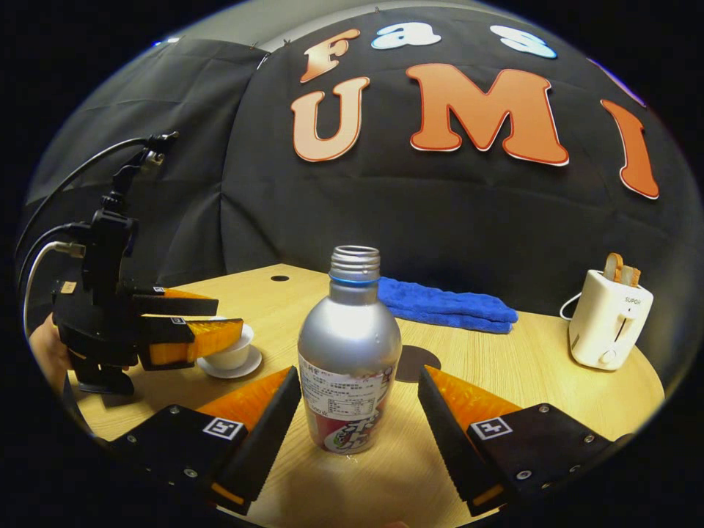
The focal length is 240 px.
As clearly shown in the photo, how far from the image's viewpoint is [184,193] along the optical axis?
2.157ft

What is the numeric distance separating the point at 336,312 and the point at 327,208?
1.657 ft

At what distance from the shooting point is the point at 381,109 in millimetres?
420

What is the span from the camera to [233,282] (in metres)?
0.562

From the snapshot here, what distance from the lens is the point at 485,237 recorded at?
0.410 metres

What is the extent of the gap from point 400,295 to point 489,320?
0.579ft

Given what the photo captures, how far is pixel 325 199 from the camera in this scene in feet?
1.866

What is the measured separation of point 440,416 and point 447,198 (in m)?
0.434

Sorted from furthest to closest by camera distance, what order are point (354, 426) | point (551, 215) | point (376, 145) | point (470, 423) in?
point (376, 145) → point (551, 215) → point (354, 426) → point (470, 423)

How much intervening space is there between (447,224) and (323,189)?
0.316m

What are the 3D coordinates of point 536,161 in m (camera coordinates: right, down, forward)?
(0.339, -0.220, 0.293)

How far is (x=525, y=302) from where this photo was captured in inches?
16.07

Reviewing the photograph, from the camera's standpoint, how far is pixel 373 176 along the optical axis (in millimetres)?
489

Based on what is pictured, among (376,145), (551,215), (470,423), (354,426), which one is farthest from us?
(376,145)

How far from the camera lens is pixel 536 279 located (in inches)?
14.85

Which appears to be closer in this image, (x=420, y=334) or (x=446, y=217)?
(x=420, y=334)

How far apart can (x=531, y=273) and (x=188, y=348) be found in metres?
0.561

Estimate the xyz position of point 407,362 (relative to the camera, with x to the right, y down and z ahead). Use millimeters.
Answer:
(70, 143, 270)

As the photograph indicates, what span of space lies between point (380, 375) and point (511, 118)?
510 mm

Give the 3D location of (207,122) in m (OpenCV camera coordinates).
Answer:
(-0.544, -0.603, 0.589)

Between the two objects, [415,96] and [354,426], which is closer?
[354,426]

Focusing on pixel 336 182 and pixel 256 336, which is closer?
pixel 256 336

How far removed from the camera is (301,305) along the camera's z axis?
1.458 ft
